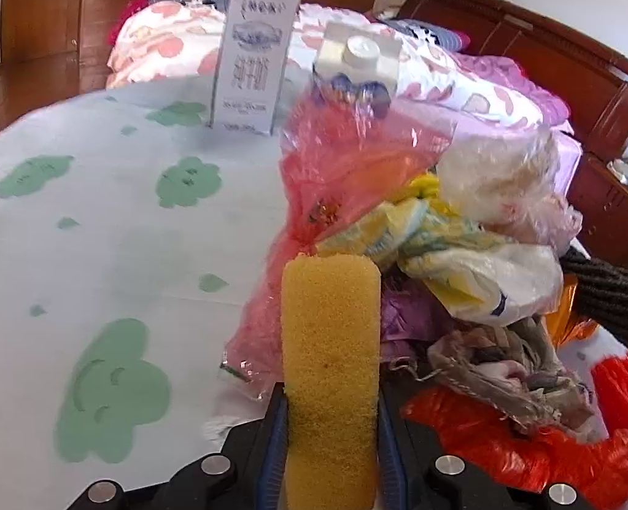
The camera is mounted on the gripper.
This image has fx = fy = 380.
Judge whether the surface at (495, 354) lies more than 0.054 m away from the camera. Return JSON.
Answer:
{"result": true}
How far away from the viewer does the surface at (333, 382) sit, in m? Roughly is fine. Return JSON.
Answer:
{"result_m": 0.10}
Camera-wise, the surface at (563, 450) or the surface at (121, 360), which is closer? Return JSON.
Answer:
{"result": "surface at (563, 450)"}
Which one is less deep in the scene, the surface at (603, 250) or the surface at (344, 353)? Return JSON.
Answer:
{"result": "surface at (344, 353)"}
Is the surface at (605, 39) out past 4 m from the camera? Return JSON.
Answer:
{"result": false}
